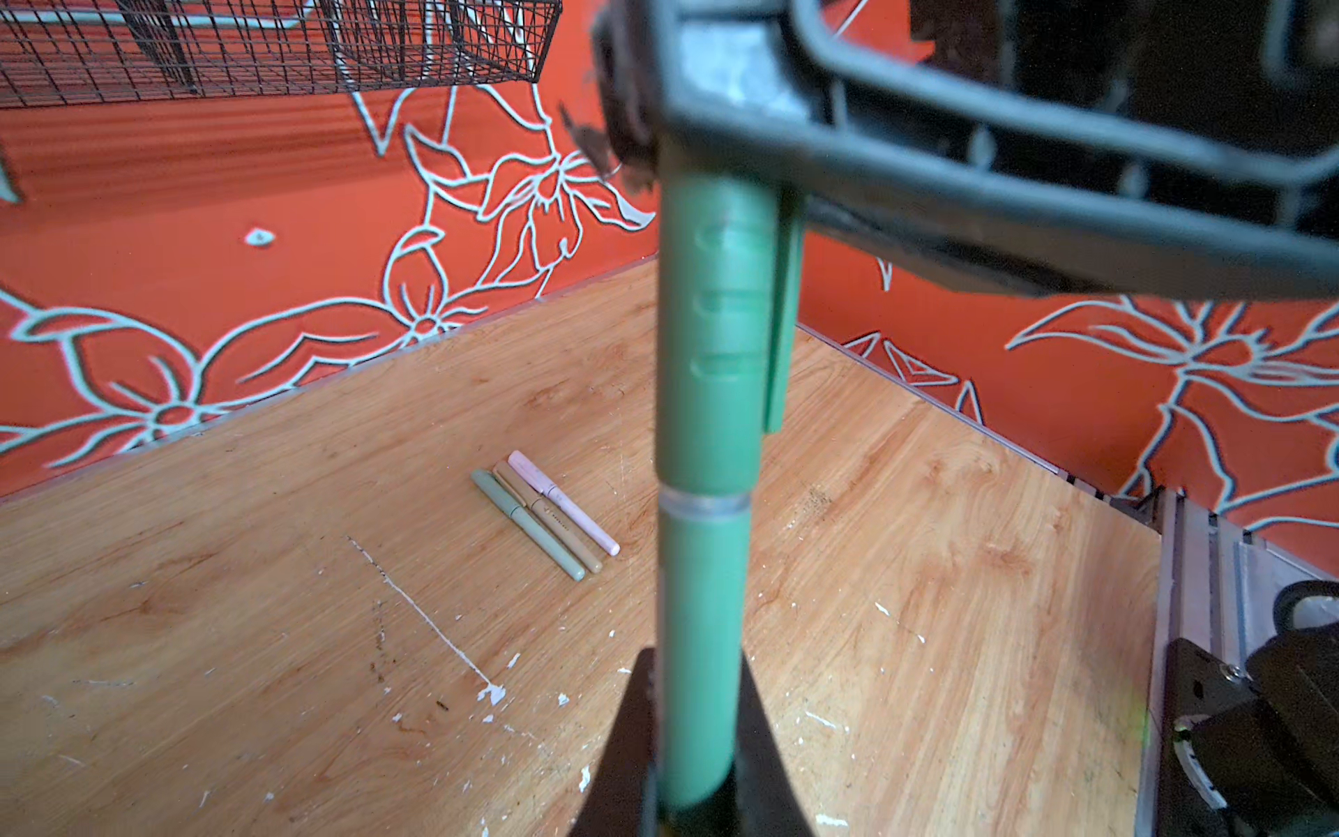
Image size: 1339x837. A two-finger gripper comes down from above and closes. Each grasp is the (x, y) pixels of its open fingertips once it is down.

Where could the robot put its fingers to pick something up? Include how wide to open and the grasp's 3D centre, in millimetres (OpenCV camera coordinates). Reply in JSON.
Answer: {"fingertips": [[510, 536], [567, 487]], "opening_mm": 64, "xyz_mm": [-123, 88, 409]}

